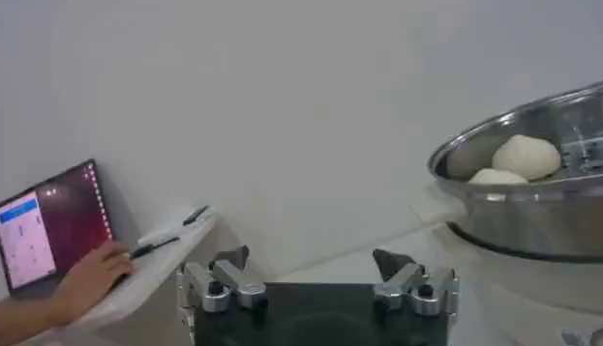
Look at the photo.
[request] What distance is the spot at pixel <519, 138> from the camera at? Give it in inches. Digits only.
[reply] 16.5
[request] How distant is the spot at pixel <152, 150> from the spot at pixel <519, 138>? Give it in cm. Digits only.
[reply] 72.8
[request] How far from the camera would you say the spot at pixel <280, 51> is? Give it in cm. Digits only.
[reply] 66.2
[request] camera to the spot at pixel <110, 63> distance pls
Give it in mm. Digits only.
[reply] 722
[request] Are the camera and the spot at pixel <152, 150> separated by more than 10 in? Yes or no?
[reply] Yes
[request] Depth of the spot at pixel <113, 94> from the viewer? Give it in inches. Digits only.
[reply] 29.1
